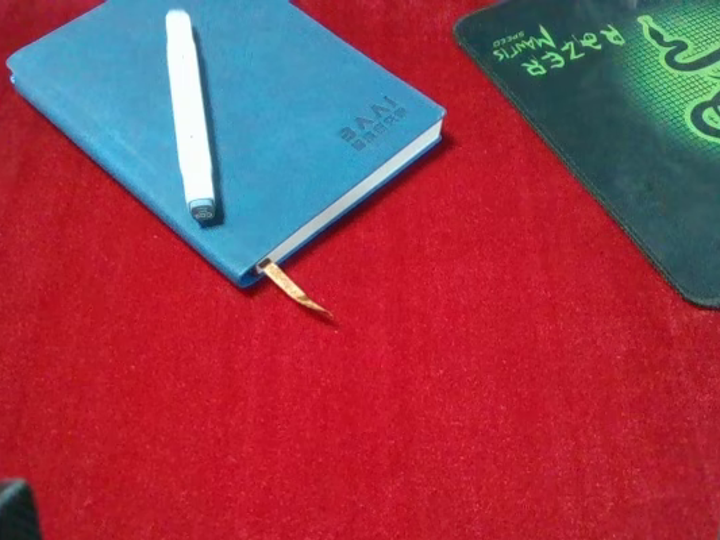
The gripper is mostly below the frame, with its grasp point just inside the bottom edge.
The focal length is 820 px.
[INFO] the pen at (184, 70) relative to gripper (inches; use signs: + is left and down and forward): [3.7, -1.1, 14.9]
[INFO] gripper aim correction toward the notebook at (312, 124) (inches; count left and down as positive): [0.8, -0.1]
[INFO] forward distance from the jaw tips along the gripper's pointing direction to the notebook at (312, 124) (inches): 14.0
